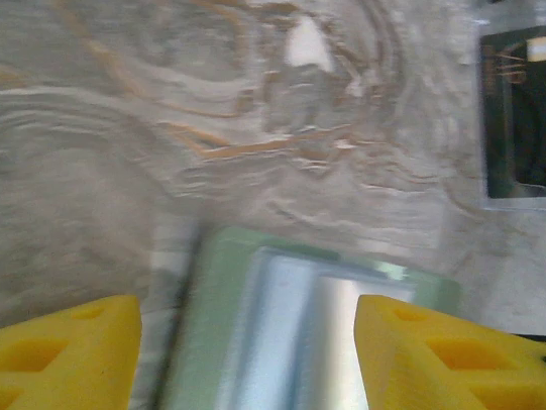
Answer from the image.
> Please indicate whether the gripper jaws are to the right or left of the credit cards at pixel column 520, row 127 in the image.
Left.
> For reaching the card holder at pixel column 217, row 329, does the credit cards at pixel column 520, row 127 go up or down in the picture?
Down.
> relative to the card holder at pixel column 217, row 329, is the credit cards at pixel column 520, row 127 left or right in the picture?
Right.
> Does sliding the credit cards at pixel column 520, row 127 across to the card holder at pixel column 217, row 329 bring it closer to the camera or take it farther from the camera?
Closer.
